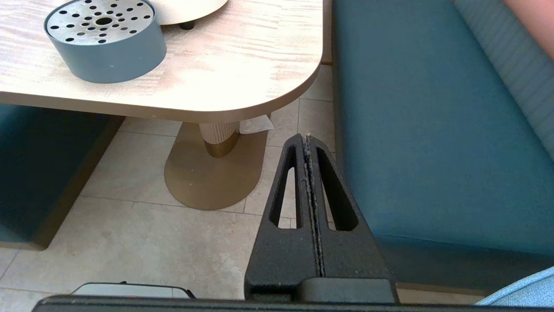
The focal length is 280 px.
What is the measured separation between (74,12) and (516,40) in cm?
104.5

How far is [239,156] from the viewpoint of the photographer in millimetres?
1096

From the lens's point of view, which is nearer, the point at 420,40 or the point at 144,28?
the point at 144,28

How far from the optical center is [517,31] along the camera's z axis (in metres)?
0.786

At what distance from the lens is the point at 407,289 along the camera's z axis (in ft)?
2.663

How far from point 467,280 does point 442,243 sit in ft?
0.834

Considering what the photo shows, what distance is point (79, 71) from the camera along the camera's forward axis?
31.6cm

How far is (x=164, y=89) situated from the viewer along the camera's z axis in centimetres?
33.1

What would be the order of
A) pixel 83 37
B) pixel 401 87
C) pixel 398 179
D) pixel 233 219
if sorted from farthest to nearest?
1. pixel 233 219
2. pixel 401 87
3. pixel 398 179
4. pixel 83 37

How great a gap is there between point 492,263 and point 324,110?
83.4 cm

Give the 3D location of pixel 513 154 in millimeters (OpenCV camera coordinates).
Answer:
(547, -6, 642)

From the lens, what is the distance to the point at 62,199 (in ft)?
2.960

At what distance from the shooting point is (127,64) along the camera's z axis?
32.3cm

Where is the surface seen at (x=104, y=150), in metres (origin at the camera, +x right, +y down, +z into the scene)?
(-0.678, -0.025, 1.079)

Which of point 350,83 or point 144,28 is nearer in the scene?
point 144,28

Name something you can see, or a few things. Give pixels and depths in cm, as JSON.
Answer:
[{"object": "tray", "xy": [105, 39], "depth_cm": 30.3}]

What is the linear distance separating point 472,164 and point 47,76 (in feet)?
2.575

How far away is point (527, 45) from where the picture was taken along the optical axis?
749mm
